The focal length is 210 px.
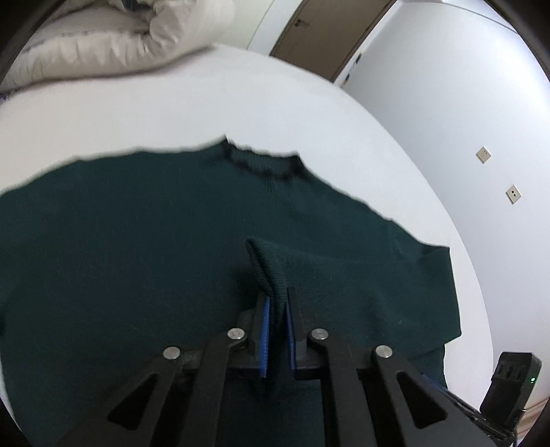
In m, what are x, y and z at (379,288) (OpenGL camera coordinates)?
(0.093, -0.046, -0.171)

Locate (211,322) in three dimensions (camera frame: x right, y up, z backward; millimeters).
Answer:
(-36, -48, -108)

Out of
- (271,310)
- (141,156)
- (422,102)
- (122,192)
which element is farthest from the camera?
(422,102)

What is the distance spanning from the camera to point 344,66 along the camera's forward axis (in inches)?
72.01

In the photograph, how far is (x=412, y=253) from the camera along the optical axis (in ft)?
0.77

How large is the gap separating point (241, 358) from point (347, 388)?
3.7 centimetres

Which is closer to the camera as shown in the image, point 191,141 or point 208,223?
point 208,223

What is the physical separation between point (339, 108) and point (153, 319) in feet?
2.40

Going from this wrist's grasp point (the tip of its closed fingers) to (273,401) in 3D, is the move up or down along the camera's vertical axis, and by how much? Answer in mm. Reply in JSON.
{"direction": "down", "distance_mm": 57}

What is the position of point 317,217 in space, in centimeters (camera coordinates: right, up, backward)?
(4.1, 2.0, -20.6)

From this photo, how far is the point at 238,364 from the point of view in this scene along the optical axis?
0.203 ft

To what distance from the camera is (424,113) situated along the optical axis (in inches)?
43.56

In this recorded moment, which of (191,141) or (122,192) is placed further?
(191,141)

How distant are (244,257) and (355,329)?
0.10 metres

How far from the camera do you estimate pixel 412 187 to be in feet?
1.50

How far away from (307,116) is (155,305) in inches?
17.53

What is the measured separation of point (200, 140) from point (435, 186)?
4.889 feet

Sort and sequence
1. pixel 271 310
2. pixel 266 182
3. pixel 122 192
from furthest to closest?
pixel 266 182
pixel 122 192
pixel 271 310

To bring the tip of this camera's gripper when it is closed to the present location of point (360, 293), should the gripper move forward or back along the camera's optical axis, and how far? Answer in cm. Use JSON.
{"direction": "forward", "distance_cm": 2.7}

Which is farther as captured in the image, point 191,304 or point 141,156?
point 141,156

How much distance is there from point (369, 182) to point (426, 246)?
0.497 ft

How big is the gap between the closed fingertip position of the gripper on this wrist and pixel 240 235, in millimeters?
51

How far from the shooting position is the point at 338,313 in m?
0.14

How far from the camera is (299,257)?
5.84 inches

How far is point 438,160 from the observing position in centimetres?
106.3

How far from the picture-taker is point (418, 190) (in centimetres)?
46.8

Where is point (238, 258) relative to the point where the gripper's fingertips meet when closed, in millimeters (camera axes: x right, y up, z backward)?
(-25, 21, -10)
